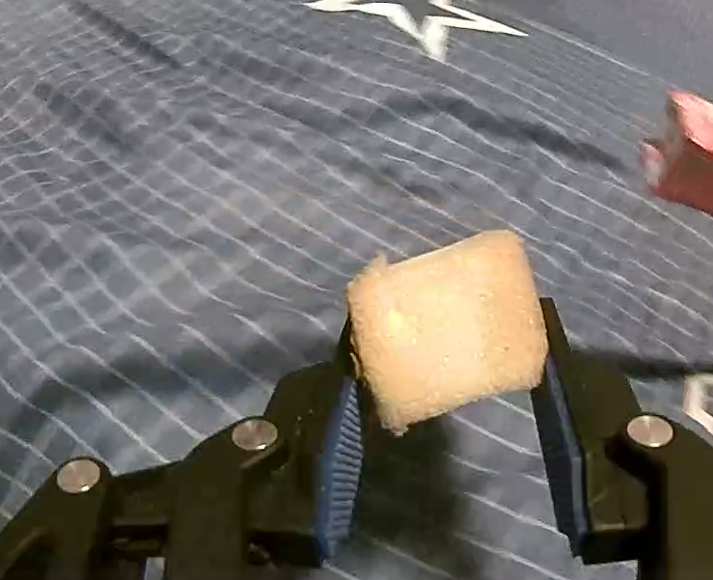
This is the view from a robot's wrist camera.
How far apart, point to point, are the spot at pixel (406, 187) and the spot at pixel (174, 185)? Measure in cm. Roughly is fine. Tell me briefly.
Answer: Around 10 centimetres.
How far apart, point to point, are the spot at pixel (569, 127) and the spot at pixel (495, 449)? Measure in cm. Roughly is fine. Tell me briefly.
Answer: Around 19 centimetres.
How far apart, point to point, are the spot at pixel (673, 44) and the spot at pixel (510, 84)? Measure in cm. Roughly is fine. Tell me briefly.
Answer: Around 21 centimetres.
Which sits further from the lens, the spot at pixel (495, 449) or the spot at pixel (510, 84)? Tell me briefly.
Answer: My answer is the spot at pixel (510, 84).
